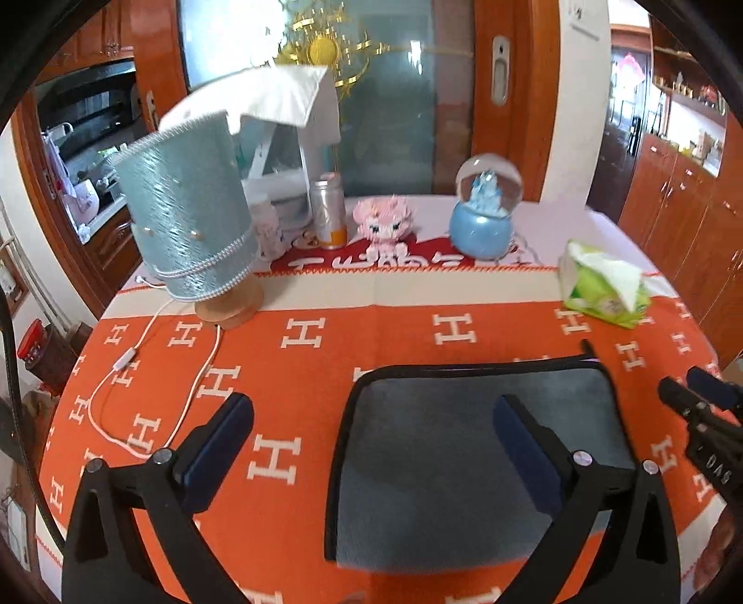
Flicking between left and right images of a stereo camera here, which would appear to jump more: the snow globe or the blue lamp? the blue lamp
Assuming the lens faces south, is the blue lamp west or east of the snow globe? east
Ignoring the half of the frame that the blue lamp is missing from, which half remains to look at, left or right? left
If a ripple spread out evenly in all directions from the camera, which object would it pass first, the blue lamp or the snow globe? the blue lamp
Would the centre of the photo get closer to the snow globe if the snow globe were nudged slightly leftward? yes
